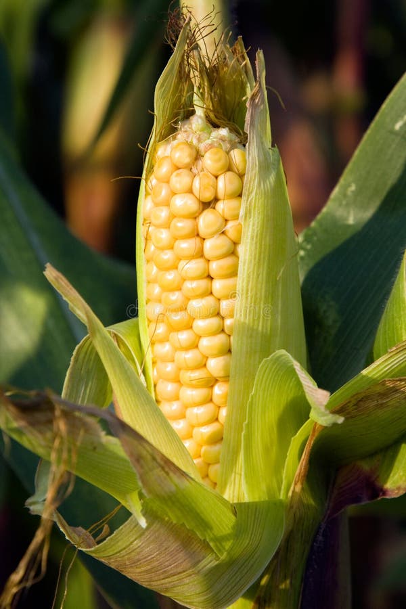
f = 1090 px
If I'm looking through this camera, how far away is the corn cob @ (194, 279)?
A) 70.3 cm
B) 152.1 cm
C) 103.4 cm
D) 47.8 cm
D
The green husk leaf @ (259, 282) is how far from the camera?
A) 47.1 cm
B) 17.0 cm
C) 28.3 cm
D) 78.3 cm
A
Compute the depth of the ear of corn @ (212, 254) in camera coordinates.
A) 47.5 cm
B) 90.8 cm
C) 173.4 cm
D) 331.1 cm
A
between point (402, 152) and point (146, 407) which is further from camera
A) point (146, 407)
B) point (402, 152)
B
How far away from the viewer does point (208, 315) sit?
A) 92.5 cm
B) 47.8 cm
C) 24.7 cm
B
